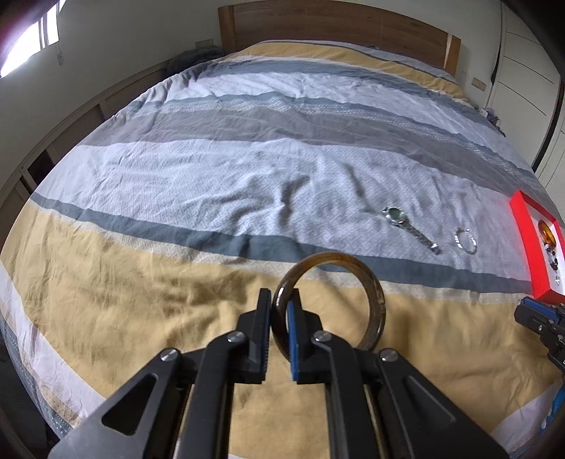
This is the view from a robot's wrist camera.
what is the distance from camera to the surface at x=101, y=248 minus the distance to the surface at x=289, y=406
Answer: Around 7.3cm.
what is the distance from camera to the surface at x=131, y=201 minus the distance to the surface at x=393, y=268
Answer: Around 5.9cm.
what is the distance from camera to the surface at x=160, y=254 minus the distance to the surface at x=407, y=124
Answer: Around -18.6cm.
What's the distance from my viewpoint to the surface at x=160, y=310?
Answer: Around 16.1cm.
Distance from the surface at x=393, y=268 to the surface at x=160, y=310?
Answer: Around 21.3cm.
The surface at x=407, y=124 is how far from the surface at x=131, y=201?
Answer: Around 54.8cm.
